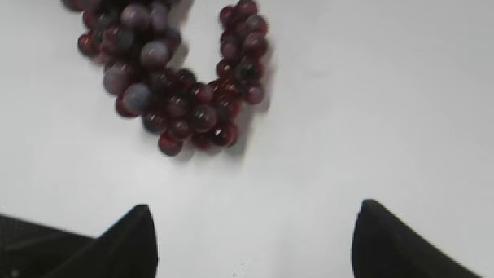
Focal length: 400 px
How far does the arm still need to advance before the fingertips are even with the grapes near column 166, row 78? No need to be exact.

Around 0.16 m

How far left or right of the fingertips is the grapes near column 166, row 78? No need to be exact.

Left 0.06 m

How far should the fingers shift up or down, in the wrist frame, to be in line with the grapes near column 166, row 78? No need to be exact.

Up 0.01 m

